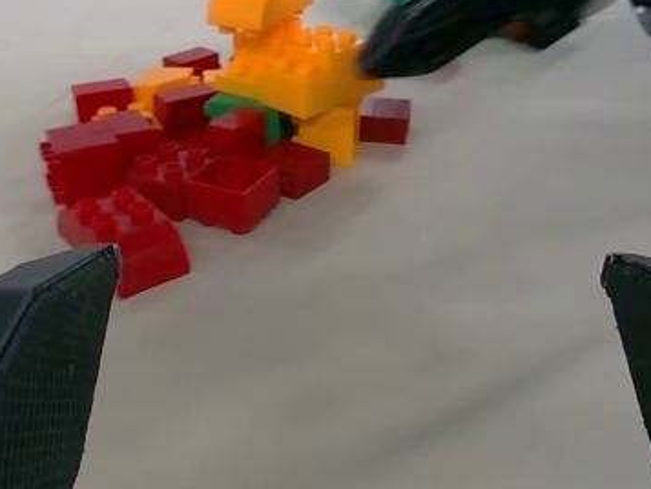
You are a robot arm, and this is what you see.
Depth estimate for the point at x=66, y=223, please. Round it. Write numbers in words.
thirty centimetres

Estimate depth: the point at x=620, y=292. Round it. Write numbers in words.
ten centimetres

Between the point at x=500, y=11 and the point at x=496, y=400, which is at greater depth?
the point at x=500, y=11

Estimate how far from the lens the point at x=248, y=263 is. Round it. Write numbers in words.
thirty centimetres

is the point at x=340, y=117 behind the point at x=70, y=433 depth-wise
Write 1 for yes and 0 for no.
1

How far apart are the point at x=500, y=11 and the point at x=66, y=223 in real space, point to point? Round it. Write numbers in words.
twenty-one centimetres

